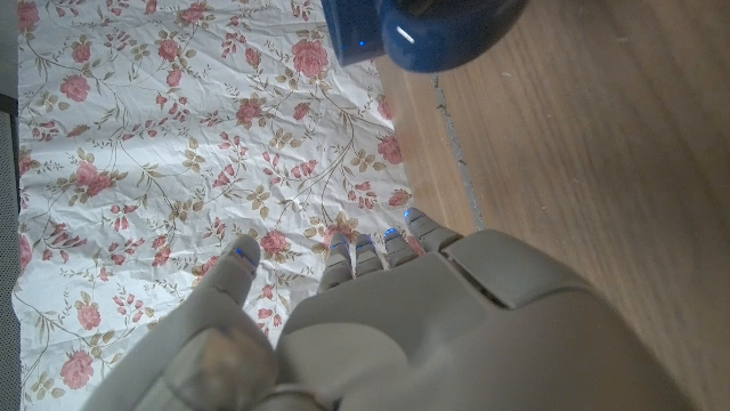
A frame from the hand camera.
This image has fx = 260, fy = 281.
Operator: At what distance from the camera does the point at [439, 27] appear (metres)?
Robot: 0.079 m
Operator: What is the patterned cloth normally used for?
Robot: covering a surface
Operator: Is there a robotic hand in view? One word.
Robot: Yes
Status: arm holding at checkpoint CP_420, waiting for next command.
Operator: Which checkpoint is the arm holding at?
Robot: CP_420
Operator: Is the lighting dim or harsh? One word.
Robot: Dim
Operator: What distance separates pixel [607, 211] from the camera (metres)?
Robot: 0.122 m
